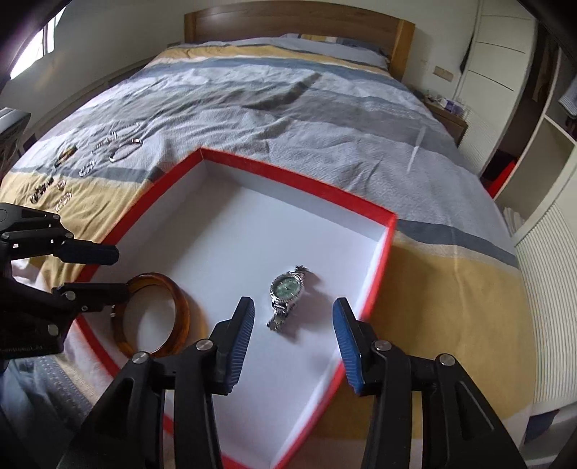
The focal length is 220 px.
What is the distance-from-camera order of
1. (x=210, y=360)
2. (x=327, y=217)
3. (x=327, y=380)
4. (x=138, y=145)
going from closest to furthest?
(x=210, y=360) → (x=327, y=380) → (x=327, y=217) → (x=138, y=145)

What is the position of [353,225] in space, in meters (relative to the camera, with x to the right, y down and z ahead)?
(0.053, -0.018, 0.189)

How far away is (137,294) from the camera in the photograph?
15.4cm

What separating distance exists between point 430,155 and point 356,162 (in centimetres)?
15.8

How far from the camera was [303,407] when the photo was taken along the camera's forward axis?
0.388ft

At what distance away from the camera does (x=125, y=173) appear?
0.773 feet

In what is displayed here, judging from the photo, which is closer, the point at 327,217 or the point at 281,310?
the point at 281,310

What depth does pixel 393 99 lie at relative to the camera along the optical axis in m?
0.492

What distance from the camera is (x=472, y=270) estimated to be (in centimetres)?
17.0

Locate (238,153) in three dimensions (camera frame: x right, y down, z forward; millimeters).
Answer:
(-68, -114, 254)

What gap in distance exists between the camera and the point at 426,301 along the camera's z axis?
155 millimetres

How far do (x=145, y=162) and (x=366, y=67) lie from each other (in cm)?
127.0

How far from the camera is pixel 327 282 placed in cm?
16.9

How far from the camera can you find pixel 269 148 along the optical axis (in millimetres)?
261

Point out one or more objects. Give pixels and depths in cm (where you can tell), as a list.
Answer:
- nightstand [447,119]: 106.4 cm
- amber bangle [180,310]
- green dial [286,288]: 15.0 cm
- wooden headboard [299,18]

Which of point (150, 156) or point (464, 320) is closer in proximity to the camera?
point (464, 320)

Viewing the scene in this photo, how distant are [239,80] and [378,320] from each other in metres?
0.674

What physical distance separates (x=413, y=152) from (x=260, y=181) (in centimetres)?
24.9
